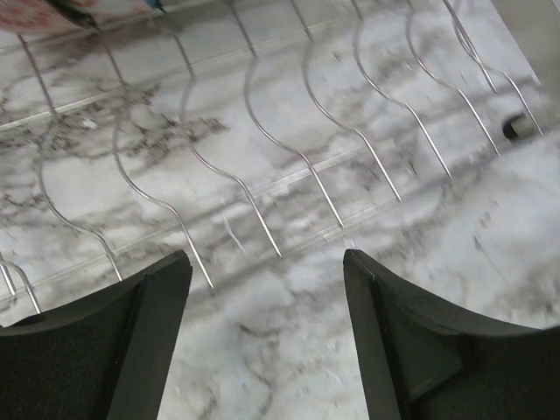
> Estimate depth: the point at 33,366.
5.5 centimetres
> what depth is the point at 223,382 at
20.8 centimetres
> Would you say the point at 446,85 is behind the point at 150,87, depth-wise, from the camera's view? Return a boolean.
True
> Find the real distance, not the image one, between the point at 63,326 and the point at 446,85.
29.9 centimetres
> Can you tell how far the point at 466,15 is from the camera?
29.1 centimetres
